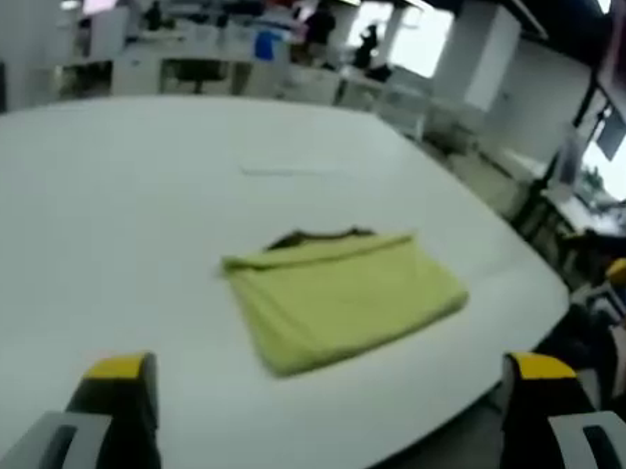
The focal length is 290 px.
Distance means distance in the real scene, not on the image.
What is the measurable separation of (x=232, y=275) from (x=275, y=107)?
852mm

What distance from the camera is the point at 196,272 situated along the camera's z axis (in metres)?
0.386

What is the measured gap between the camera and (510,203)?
2172mm

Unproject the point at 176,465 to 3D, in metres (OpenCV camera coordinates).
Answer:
(-0.132, 0.218, 0.192)

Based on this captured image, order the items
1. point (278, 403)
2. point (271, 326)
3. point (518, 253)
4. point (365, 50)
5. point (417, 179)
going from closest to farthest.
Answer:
point (278, 403) → point (271, 326) → point (518, 253) → point (417, 179) → point (365, 50)

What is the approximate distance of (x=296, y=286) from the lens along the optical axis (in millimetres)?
407

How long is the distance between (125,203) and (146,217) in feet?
0.206

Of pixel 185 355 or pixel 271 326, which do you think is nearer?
pixel 185 355

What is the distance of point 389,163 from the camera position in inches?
34.64

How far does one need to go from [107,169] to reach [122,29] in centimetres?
203.9

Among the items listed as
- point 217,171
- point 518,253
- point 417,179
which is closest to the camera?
point 217,171

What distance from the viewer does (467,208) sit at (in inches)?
30.94

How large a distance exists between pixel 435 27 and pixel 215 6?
14.214 feet

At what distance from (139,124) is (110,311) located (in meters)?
0.626

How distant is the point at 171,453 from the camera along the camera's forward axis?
0.200 metres

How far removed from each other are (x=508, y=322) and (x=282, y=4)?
6.687 m

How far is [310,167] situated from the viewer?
2.352ft

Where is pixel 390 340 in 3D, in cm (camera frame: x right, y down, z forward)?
(10.5, 14.5, 37.4)

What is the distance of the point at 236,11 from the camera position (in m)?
4.610

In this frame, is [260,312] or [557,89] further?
[557,89]

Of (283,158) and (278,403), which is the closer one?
(278,403)

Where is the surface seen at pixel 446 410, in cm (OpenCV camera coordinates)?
(16.7, 22.5, 30.0)

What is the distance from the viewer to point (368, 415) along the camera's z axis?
28.4cm
